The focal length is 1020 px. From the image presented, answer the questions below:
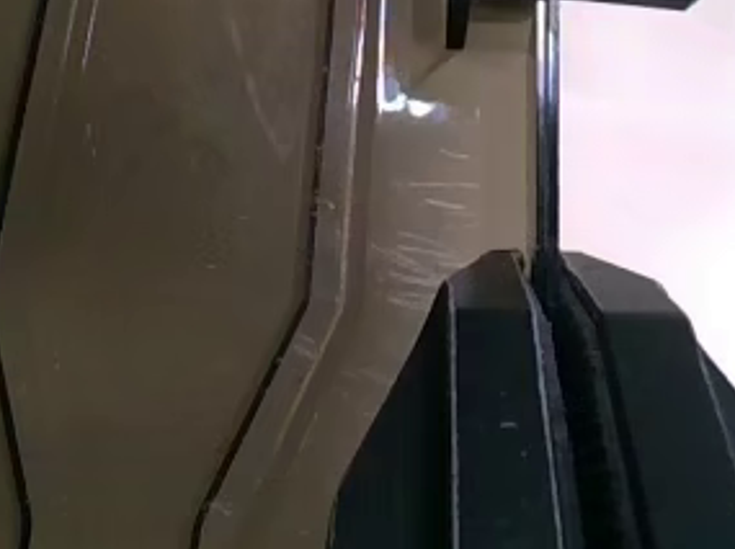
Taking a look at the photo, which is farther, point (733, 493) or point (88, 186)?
point (88, 186)

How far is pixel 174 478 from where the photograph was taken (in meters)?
0.11

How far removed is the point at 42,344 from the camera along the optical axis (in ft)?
0.39

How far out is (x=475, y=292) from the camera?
0.273ft

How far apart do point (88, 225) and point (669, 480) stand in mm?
81

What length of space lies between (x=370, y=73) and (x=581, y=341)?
6.4cm

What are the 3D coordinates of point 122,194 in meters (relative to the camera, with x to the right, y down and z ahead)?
(-0.030, -0.010, 0.124)

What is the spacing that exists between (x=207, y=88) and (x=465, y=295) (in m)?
0.06

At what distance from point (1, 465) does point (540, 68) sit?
0.08 meters

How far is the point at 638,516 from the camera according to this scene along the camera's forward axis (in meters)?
0.06

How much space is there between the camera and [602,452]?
0.07 metres

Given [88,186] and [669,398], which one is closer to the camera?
[669,398]

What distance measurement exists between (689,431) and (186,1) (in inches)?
3.68

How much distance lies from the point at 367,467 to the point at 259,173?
6.4 cm

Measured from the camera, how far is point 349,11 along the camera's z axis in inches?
5.29

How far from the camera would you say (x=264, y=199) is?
0.12 meters

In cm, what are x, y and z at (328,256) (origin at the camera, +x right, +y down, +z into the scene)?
(-0.5, -0.2, 12.2)

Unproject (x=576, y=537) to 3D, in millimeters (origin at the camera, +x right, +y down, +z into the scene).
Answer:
(13, 17, 65)

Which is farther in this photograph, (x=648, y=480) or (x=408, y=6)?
(x=408, y=6)

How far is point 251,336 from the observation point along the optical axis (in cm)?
11.9

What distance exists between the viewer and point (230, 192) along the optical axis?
0.12m
